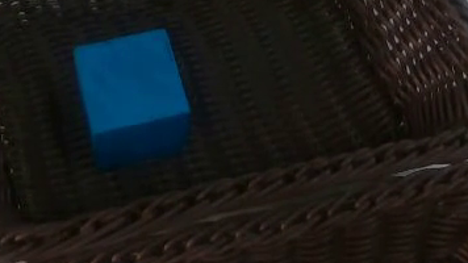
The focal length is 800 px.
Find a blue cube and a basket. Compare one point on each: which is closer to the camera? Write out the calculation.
Blue cube: pixel (129, 76), depth ≈ 40.0 cm
Basket: pixel (330, 44), depth ≈ 48.4 cm
Compare the depths: 40.0 < 48.4
Closer to the camera: blue cube
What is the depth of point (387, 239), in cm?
39.9
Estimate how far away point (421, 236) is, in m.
0.406
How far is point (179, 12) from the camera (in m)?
0.488
